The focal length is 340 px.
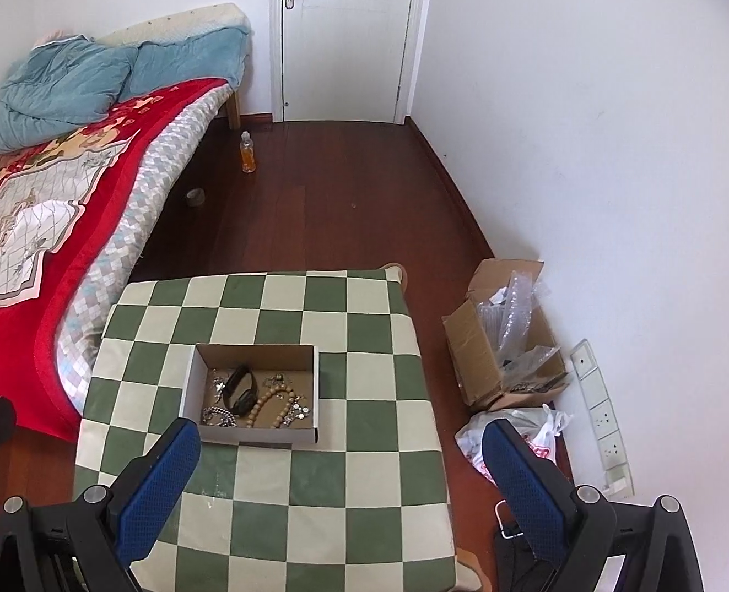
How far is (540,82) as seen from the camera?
0.81 metres

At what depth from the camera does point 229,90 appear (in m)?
1.46

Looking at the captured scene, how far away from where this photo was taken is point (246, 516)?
1.136 feet

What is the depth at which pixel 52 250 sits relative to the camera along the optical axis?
528 mm

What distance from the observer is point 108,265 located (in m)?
0.58

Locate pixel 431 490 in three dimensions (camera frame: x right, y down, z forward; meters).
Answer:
(0.095, 0.259, 0.399)

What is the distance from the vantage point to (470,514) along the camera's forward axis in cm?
73.5

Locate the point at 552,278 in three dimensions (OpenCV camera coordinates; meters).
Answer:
(0.569, -0.061, 0.916)

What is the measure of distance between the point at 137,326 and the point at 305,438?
1.196 feet

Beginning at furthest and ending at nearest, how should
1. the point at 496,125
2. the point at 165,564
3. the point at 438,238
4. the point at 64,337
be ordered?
the point at 438,238 > the point at 496,125 > the point at 64,337 > the point at 165,564

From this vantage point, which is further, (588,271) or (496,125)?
(496,125)

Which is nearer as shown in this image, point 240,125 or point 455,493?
point 455,493

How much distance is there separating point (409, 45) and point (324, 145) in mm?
912

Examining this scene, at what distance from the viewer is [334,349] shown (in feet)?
1.72

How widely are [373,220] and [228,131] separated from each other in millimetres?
1322

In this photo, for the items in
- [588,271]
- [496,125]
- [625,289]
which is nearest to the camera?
[625,289]

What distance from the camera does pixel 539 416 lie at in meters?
0.72

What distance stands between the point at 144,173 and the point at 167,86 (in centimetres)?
106.0

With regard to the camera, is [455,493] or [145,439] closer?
[145,439]

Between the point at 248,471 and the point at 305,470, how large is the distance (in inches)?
3.05

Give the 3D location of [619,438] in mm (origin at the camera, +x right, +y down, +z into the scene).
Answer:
(627, 323, 596)

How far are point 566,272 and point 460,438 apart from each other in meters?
0.55

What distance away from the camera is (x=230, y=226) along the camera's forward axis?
52.35 inches
